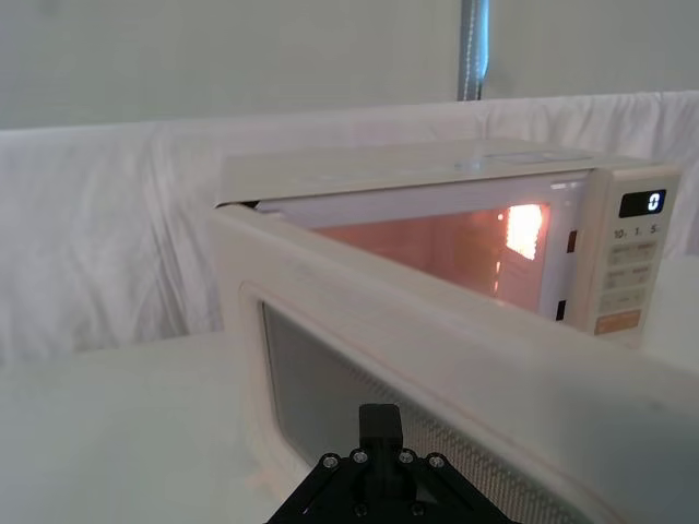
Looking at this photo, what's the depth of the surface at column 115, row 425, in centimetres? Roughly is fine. Estimated at 48 cm.
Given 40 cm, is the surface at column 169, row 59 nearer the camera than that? no
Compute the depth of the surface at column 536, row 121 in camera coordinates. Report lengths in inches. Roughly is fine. It's roughly 30 in from the lens.
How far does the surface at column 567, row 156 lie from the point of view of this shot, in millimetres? I'd say 463 mm.
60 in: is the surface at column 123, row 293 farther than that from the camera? no
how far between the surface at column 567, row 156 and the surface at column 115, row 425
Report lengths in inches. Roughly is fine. About 23 in apart.
